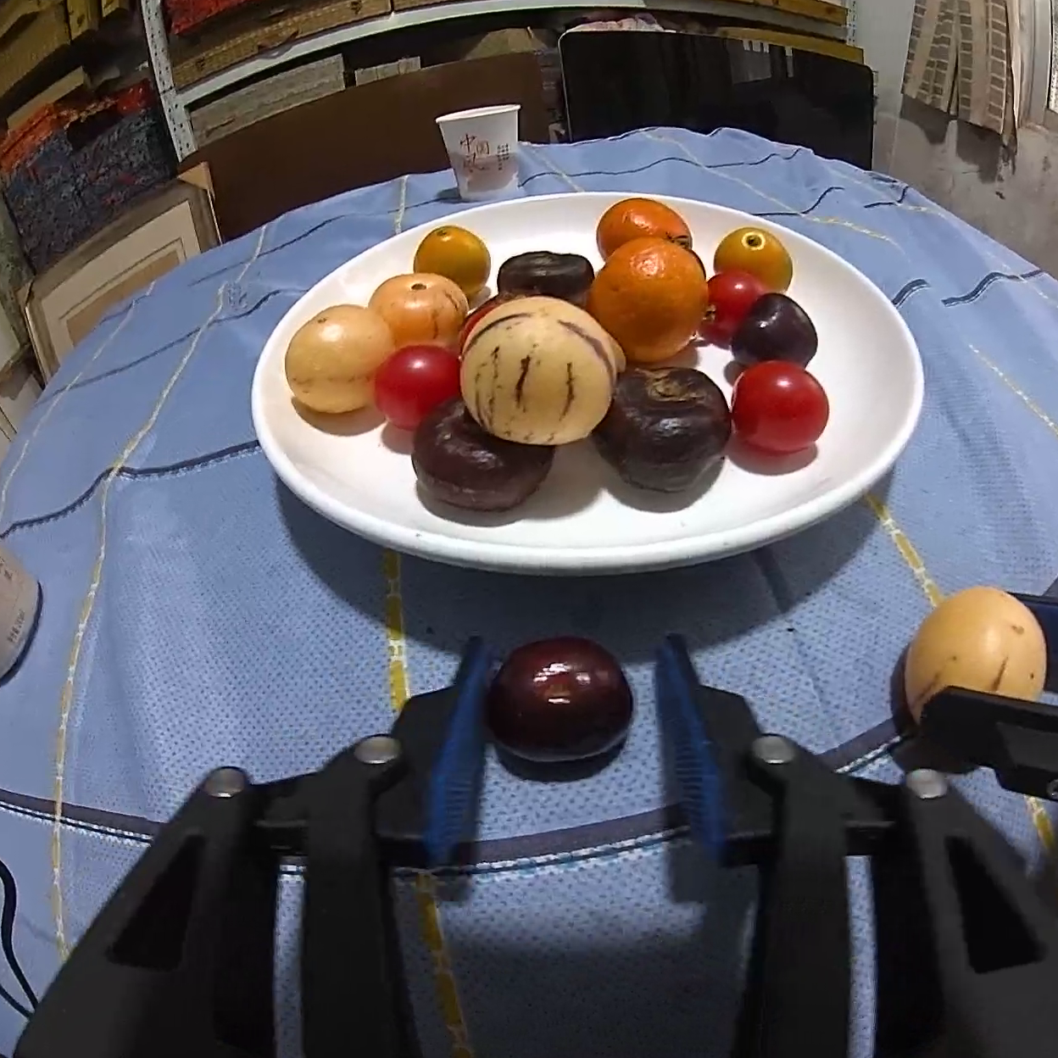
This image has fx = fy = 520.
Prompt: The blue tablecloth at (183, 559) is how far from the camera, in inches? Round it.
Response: 6 in

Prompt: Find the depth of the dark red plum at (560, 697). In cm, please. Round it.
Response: 10 cm

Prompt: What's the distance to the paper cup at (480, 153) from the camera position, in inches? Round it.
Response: 14 in

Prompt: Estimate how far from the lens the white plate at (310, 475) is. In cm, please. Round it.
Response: 13 cm

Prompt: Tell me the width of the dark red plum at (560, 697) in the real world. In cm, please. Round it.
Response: 3 cm

